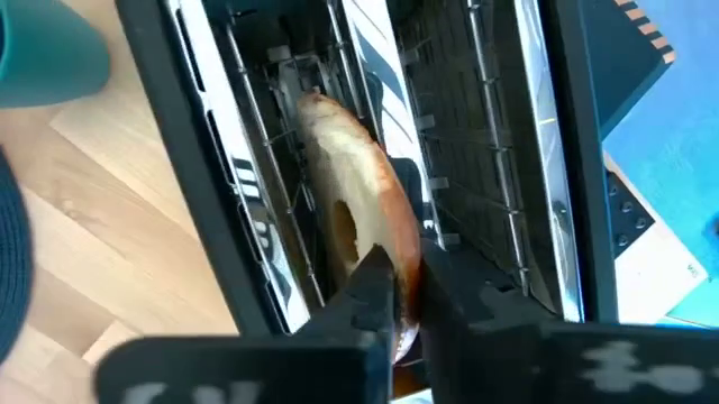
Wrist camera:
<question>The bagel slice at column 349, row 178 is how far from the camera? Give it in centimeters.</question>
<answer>Roughly 10.6cm.</answer>
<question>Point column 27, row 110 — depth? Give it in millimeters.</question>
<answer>Roughly 253mm.</answer>
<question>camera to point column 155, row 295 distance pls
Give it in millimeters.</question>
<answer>Roughly 289mm.</answer>
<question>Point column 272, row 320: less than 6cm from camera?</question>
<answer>Nope.</answer>
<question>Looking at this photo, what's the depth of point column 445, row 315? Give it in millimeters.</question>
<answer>Roughly 70mm.</answer>
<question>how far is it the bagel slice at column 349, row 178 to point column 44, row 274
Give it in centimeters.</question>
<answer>Roughly 30.1cm.</answer>
